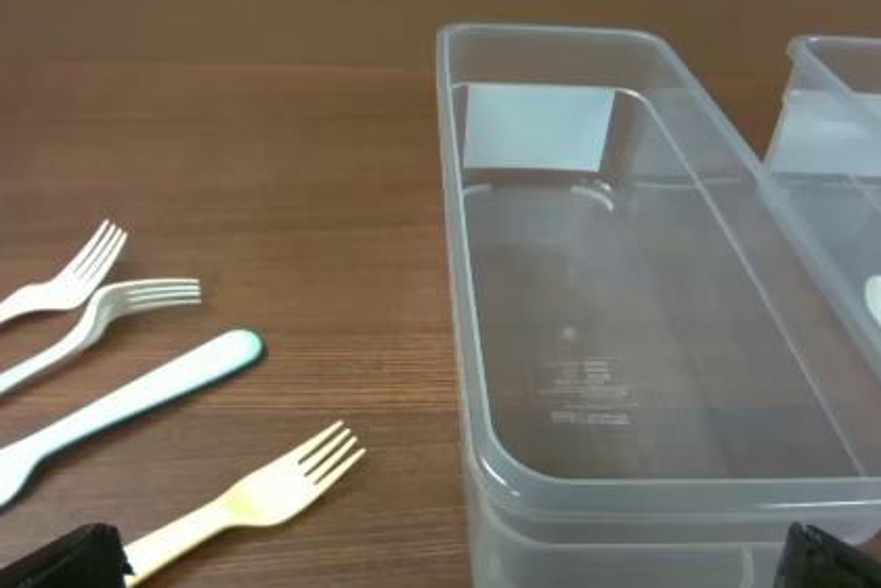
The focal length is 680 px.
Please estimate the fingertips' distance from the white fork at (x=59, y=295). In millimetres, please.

316

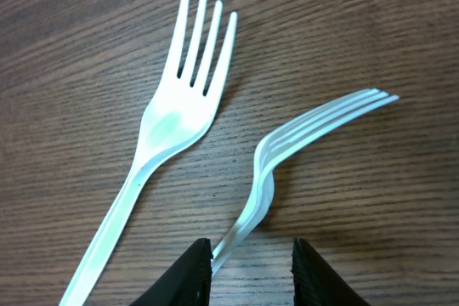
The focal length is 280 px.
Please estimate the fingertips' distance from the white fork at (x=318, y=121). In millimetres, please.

52

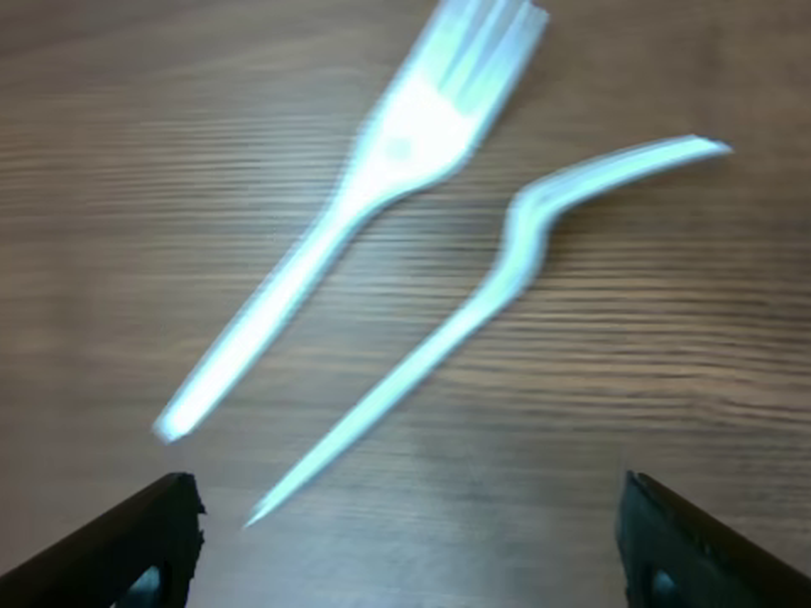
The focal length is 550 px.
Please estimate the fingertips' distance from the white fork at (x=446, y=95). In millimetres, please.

110

